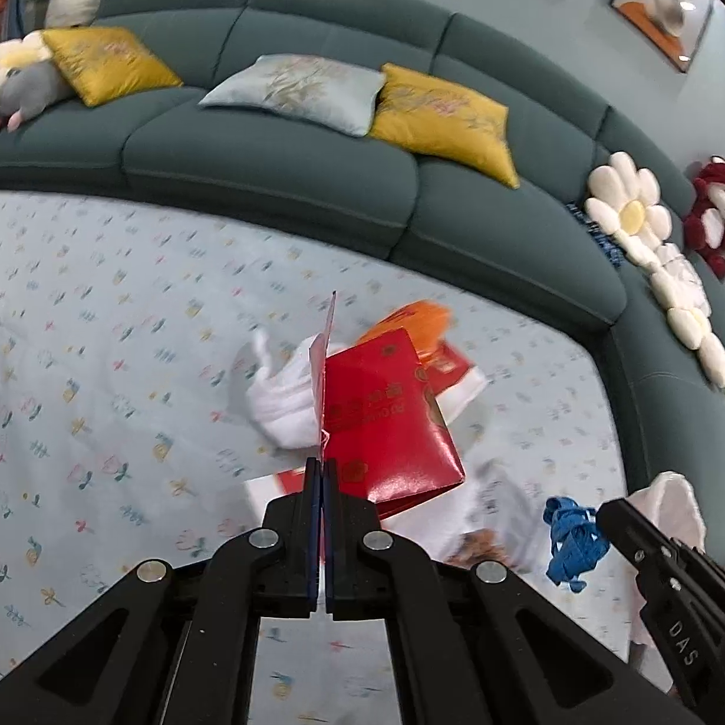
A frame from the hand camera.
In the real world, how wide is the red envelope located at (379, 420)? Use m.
That'd be about 0.050 m.
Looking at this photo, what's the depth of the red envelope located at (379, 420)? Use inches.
Approximately 5.8 in.
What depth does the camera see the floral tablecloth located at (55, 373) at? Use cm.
Around 25.2 cm.
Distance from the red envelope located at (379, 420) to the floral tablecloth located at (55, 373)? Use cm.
~27.5 cm
